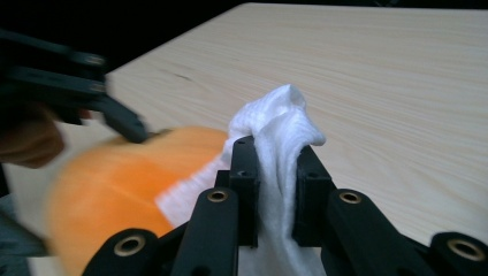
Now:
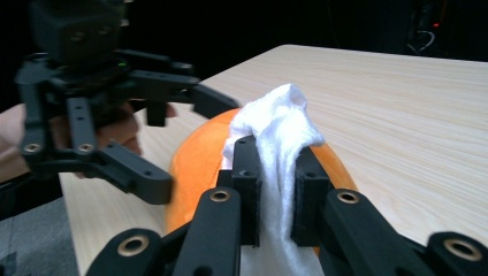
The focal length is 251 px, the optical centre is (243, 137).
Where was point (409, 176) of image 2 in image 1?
[362, 125]
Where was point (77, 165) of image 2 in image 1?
moved
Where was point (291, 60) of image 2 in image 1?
[252, 19]
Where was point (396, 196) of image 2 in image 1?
[349, 144]
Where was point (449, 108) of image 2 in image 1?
[404, 56]
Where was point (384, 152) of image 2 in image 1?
[341, 103]
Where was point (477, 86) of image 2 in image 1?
[430, 33]
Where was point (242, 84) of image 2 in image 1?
[201, 47]
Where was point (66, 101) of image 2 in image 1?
out of view
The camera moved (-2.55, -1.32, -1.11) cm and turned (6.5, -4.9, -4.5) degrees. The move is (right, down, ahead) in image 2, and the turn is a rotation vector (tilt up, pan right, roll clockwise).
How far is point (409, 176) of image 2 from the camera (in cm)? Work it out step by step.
Match in image 1: (362, 125)
Lens distortion: small
Without the rotation = (362, 125) rotated by (-6.5, 4.9, 4.5) degrees = (389, 164)
Shift in x = 389 - 409 = -20 px
Pixels from centre = 389 - 243 = 146 px
Depth = (focal length · move right - pixels from centre · move ahead) / shift = (251 · (-2.55) - 146 · (-1.11)) / (-20) = (-640.05 - (-162.06)) / (-20) = -477.99 / (-20) = 23.9 cm
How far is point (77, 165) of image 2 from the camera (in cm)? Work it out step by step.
Match in image 1: it moved, so can't triangulate
Depth ≈ 13.1 cm
